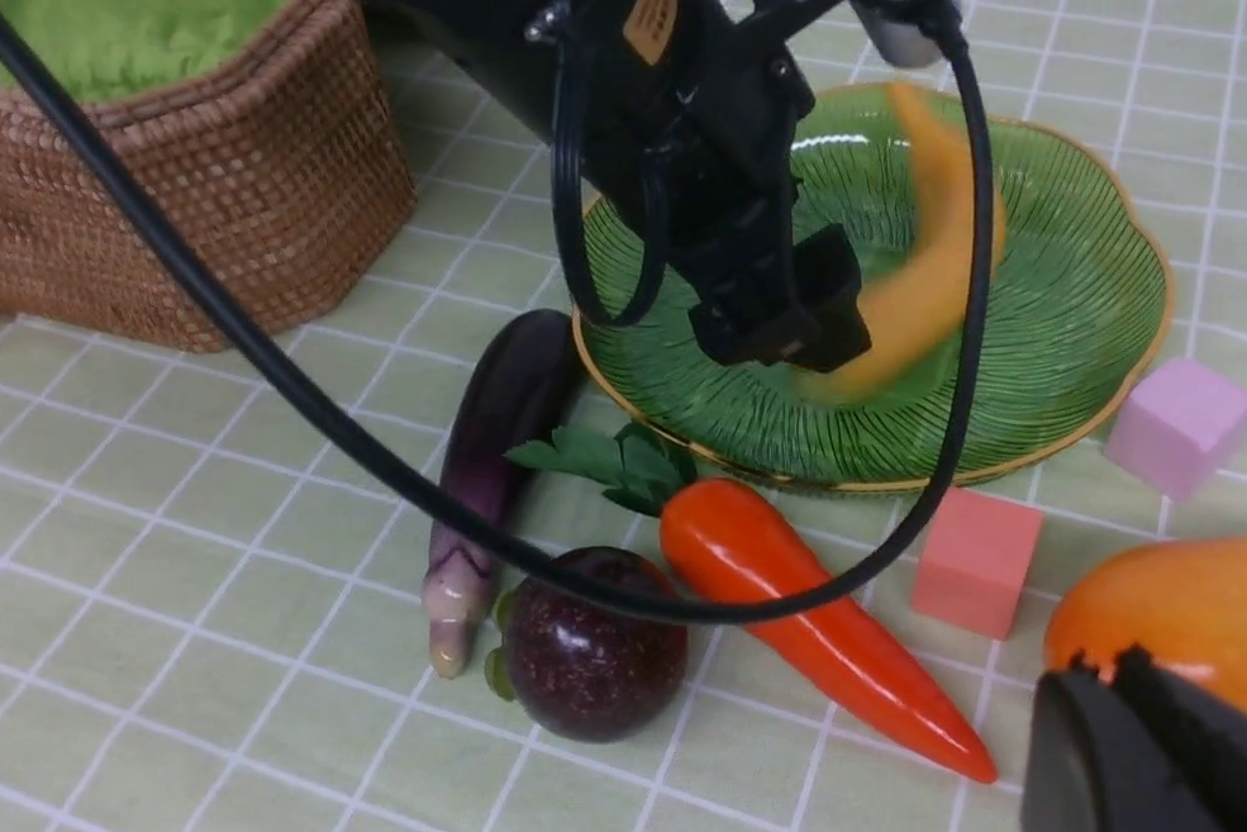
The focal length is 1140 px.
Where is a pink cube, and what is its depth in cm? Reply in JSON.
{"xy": [1175, 423], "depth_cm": 42.5}
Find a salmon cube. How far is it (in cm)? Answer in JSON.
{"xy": [977, 561], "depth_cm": 39.3}
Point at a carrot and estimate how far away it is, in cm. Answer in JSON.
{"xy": [865, 664], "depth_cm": 38.3}
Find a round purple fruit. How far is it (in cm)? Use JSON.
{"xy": [593, 645], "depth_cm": 35.9}
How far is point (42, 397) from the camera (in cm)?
51.7
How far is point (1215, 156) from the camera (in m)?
0.572
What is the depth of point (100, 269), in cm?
48.9
